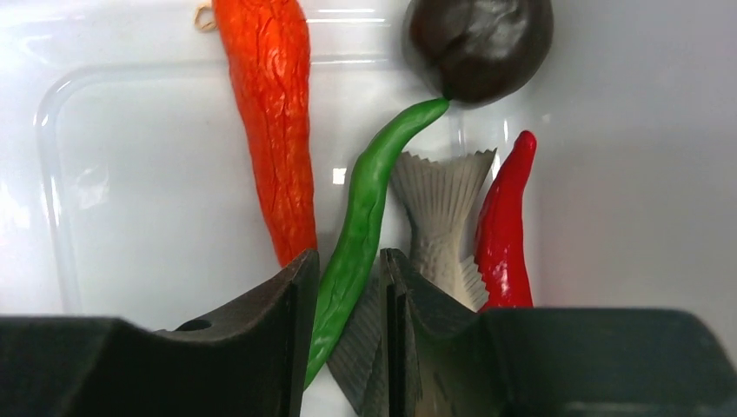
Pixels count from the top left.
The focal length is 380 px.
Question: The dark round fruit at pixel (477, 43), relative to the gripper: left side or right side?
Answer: right

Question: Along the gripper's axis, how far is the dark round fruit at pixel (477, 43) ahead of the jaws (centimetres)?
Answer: 6.0 cm

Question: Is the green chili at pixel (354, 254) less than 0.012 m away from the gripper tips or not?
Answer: no

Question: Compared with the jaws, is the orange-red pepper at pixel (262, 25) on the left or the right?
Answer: left

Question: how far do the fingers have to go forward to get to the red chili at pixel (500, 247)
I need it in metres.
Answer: 0.020 m

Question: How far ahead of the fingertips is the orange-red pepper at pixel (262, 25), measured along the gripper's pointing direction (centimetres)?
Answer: 6.7 cm

